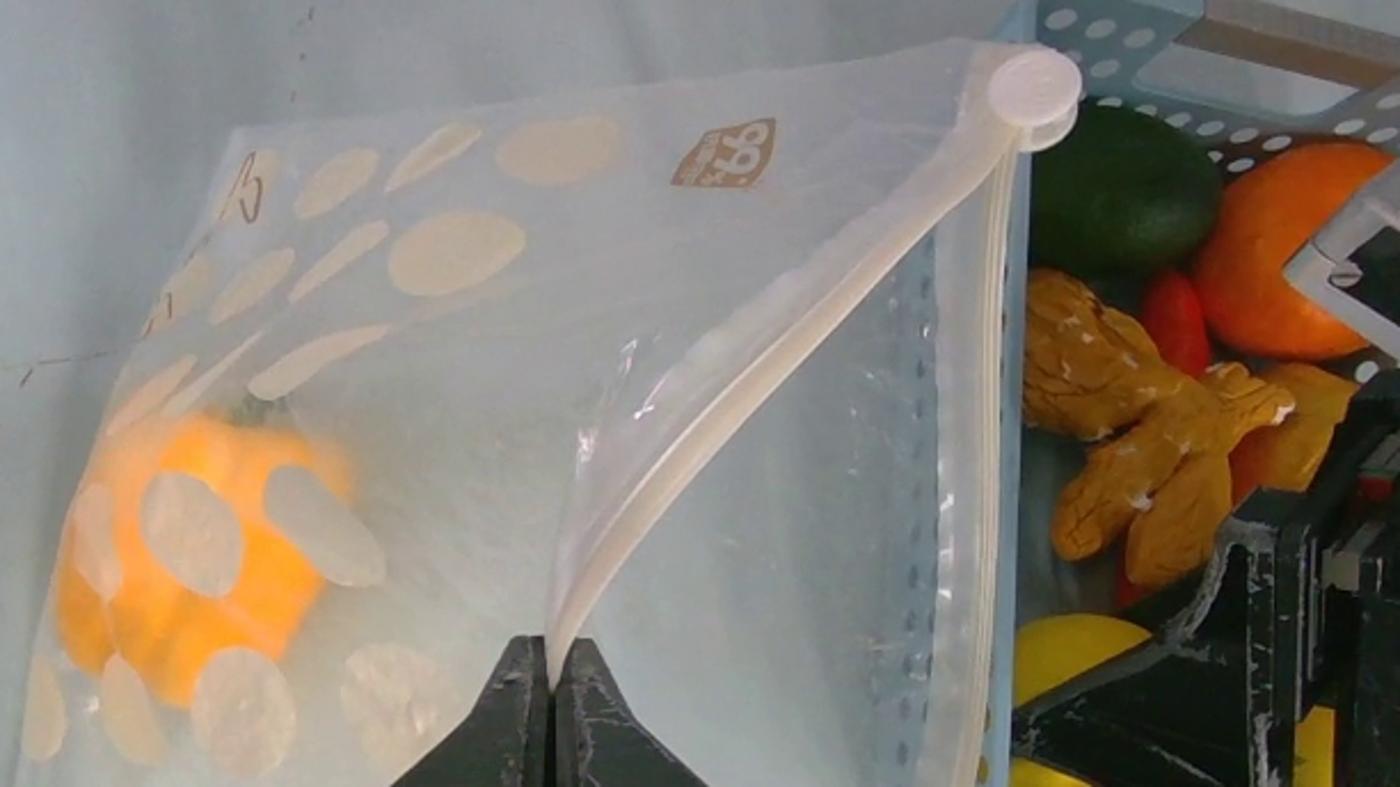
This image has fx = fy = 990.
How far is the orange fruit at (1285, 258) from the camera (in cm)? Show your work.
Physical size: about 7.6 cm
Edge pixels: (1271, 358), (1302, 148)
Size in pixels = sqrt((1302 - 1271)^2 + (358 - 148)^2) = 212 px
Distance from the camera = focal length * physical size / size in pixels = 990 * 7.6 / 212 = 35.5 cm
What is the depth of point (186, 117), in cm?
32.4
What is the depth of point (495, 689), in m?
0.12
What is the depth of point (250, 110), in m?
0.33
